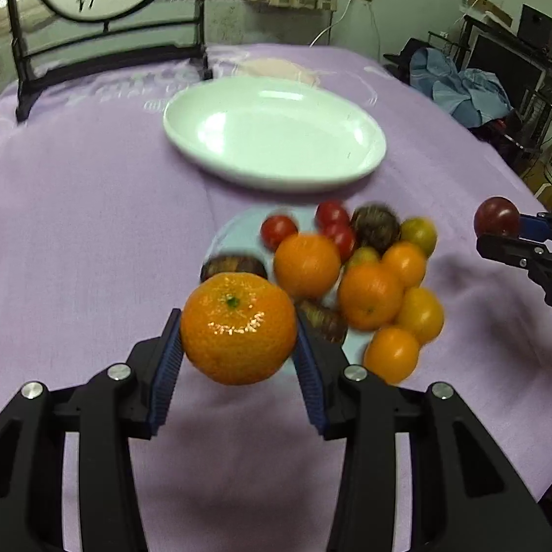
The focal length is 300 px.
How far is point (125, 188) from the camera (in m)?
0.271
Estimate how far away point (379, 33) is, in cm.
104.9
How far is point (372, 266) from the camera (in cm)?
17.9
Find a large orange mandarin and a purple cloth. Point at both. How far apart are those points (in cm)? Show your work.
Large orange mandarin: pixel (238, 333), depth: about 9.2 cm
Purple cloth: pixel (39, 247), depth: about 21.9 cm
Offset across the image: about 17.0 cm
Depth offset = 21.9 - 9.2 = 12.7 cm
Straight-line distance = sqrt(offset across the image^2 + depth offset^2) = sqrt(17.0^2 + 12.7^2) = 21.2 cm
